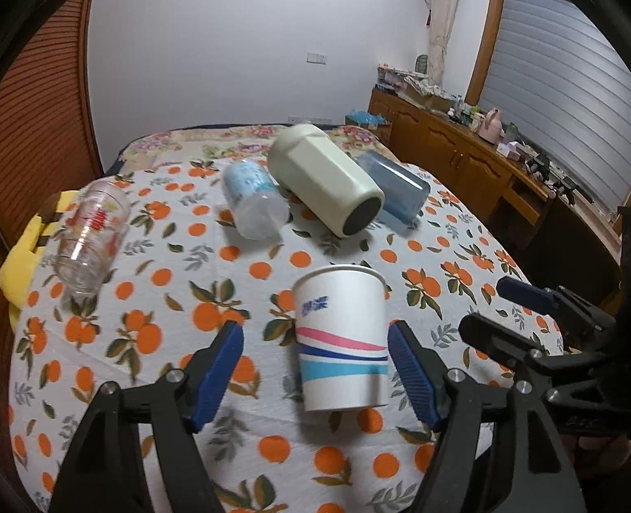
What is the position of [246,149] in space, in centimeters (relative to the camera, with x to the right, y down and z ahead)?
(-30.5, -47.7, 102.3)

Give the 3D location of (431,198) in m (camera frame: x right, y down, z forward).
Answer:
(0.204, -0.103, 0.403)

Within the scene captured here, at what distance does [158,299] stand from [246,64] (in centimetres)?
205.0

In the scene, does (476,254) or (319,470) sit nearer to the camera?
(319,470)

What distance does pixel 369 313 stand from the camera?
0.471 feet

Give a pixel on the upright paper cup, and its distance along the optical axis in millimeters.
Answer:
(342,339), 134 millimeters

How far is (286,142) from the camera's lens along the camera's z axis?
27.1 cm

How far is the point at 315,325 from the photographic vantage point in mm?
143

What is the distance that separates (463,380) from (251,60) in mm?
2175

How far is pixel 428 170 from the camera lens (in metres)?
1.569

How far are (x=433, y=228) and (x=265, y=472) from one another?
35.0 cm

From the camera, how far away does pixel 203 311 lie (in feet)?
0.619

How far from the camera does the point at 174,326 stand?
173 mm

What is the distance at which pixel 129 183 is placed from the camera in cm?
29.4

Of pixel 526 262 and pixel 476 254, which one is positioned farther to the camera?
pixel 526 262

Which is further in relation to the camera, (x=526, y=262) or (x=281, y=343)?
(x=526, y=262)

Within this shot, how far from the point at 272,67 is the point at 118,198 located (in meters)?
2.002

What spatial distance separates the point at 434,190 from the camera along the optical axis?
43.1cm
